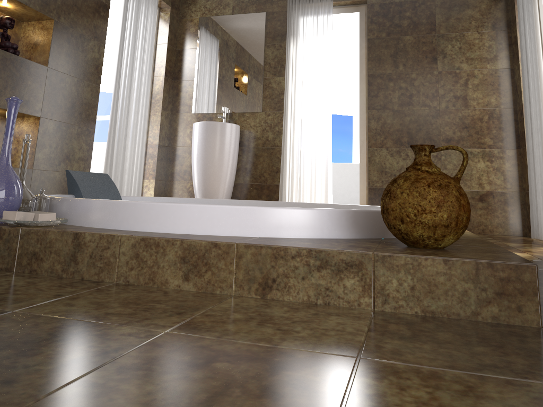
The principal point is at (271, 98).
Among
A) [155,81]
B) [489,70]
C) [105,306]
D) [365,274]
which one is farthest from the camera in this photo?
[155,81]

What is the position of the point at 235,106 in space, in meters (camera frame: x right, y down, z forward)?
(-0.37, 0.09, 4.70)

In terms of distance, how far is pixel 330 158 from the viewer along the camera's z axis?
4.32 metres

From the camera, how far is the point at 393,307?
39.9 inches

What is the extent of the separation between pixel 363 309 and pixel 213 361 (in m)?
0.47

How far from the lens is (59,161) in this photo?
10.9ft

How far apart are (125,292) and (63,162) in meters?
2.54

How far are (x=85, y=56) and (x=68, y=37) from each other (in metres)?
0.23

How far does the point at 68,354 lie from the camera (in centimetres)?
68

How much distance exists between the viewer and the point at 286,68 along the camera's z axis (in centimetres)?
460

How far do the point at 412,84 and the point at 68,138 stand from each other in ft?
9.77

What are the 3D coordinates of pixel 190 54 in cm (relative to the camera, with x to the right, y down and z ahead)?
(-89, -48, 499)

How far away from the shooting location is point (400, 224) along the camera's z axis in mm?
1162

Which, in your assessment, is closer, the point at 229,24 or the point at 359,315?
the point at 359,315

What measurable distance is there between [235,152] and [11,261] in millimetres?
3061

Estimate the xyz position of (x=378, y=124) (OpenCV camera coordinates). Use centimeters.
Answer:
(100, 24, 427)

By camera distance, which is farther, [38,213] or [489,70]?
[489,70]

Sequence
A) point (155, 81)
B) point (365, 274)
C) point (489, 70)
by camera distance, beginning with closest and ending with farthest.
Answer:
point (365, 274) → point (489, 70) → point (155, 81)

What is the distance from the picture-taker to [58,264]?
1270mm

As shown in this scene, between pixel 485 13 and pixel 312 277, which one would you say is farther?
pixel 485 13

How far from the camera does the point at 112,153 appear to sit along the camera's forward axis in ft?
12.5

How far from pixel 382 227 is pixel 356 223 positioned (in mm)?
104

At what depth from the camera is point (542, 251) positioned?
250 centimetres
